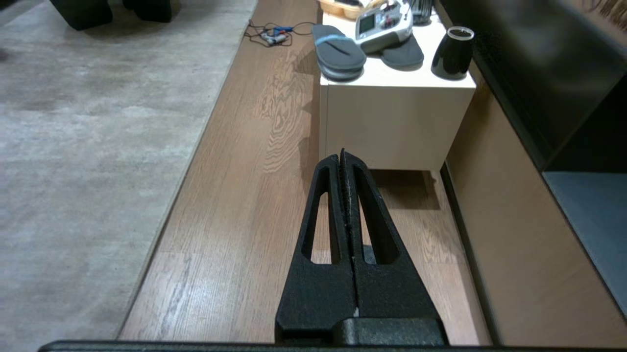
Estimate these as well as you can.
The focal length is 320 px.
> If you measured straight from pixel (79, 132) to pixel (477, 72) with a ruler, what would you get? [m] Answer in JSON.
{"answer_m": 1.45}
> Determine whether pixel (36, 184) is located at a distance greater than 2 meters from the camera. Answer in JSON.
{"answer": false}
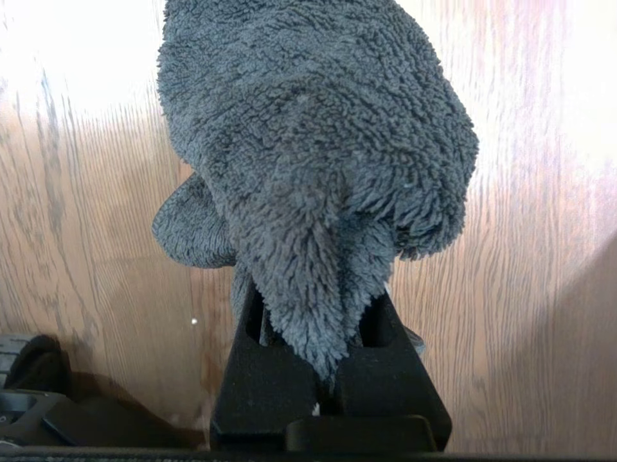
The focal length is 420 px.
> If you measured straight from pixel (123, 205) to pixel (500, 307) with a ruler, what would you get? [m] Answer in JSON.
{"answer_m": 0.54}
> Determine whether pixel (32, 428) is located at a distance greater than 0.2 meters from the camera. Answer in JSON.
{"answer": true}
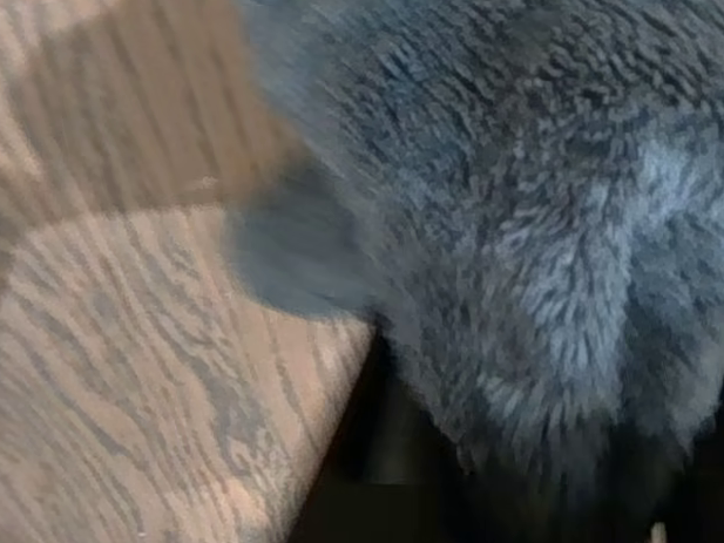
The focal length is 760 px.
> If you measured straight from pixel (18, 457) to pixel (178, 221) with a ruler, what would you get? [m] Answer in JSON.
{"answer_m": 0.11}
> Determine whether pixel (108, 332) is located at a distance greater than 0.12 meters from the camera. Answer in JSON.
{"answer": true}
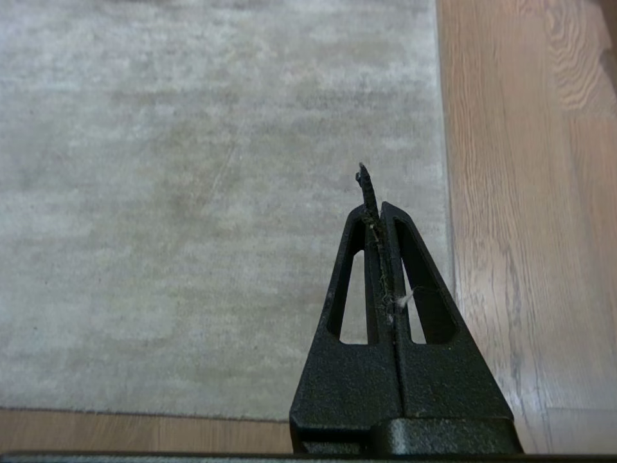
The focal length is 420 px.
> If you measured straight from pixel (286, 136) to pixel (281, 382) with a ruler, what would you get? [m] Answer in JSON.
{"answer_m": 0.50}
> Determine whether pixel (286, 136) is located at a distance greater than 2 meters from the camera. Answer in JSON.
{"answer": false}
